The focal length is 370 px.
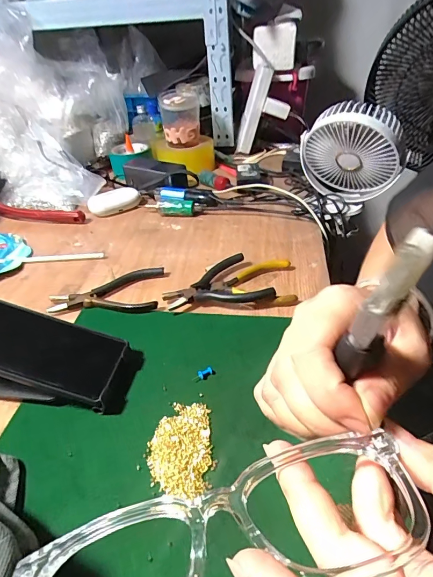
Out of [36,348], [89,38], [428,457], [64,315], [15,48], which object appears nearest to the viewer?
[428,457]

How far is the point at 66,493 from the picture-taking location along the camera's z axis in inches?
11.26

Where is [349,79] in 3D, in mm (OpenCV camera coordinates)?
(394, -618, 1082)

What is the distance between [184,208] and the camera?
0.61 meters

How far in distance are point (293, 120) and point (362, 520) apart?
0.91 metres

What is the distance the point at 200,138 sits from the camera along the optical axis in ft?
2.58

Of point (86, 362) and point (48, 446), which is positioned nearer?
point (48, 446)

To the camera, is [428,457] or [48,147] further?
[48,147]

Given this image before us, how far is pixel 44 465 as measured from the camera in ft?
1.00

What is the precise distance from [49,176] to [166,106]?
0.26 meters

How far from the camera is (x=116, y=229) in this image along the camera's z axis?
634mm

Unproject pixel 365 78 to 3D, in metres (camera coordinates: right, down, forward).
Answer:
(0.454, -0.643, 1.122)

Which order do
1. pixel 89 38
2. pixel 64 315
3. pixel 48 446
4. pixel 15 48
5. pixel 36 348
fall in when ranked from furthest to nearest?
pixel 89 38
pixel 15 48
pixel 64 315
pixel 36 348
pixel 48 446

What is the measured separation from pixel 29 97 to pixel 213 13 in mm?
411

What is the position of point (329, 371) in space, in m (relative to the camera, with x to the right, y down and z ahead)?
(0.046, 0.034, 0.148)

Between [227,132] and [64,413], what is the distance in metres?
0.72

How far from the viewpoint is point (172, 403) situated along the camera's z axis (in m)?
0.34

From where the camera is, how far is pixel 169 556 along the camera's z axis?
0.25 metres

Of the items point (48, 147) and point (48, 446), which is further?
point (48, 147)

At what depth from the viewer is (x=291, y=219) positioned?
0.60m

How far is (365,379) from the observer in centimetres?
15.6

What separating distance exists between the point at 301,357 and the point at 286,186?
0.62 metres

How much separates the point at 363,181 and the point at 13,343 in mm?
551
